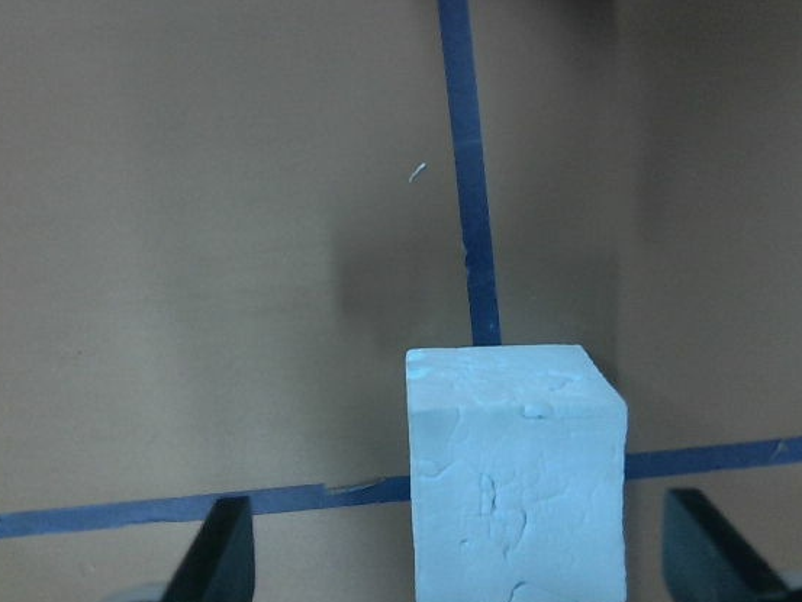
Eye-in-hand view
- How close are the fingertips to the resting block at <518, 427>, distance-wise (centimetres)? Format: JSON
- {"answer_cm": 3.1}
